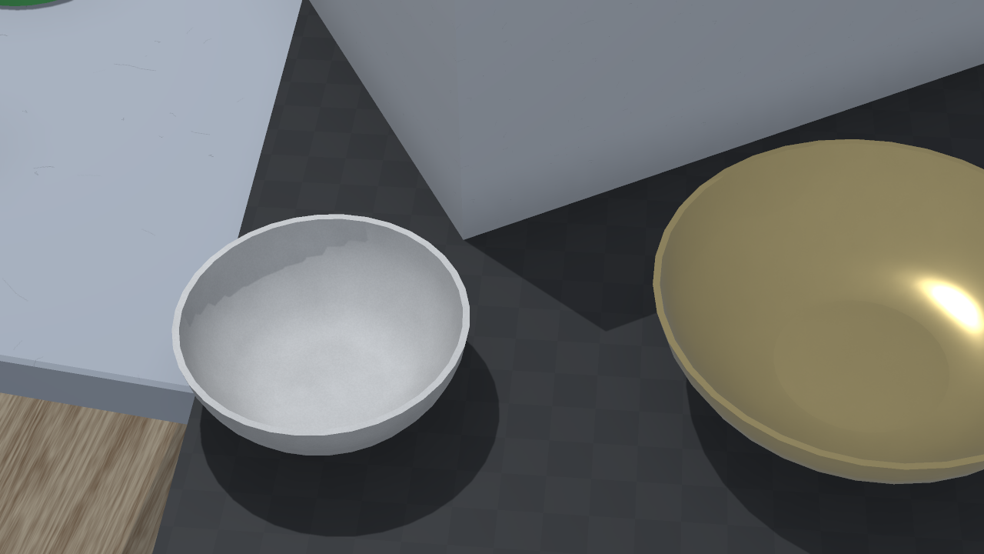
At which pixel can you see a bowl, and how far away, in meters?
[836,306], 0.775 meters

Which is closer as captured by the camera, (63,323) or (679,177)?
(63,323)

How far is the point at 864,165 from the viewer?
784 millimetres

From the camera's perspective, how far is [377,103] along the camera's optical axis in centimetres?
88.1

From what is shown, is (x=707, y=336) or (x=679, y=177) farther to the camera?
(x=679, y=177)

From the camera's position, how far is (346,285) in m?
0.771

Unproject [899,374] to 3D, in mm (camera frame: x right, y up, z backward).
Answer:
(180, -43, -747)

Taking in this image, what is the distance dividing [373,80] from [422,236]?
4.09 inches

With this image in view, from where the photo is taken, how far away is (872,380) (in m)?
0.745

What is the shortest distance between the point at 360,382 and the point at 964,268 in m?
0.280

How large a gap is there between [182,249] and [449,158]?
13.8 cm

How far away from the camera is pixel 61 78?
2.967 ft

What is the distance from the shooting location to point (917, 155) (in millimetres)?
776

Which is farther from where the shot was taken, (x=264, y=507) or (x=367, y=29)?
(x=367, y=29)

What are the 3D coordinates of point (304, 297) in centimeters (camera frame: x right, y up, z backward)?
(-8.5, -0.9, -77.1)

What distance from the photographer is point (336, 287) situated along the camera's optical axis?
772 mm

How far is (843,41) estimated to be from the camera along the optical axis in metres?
0.838

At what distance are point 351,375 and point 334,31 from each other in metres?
0.241
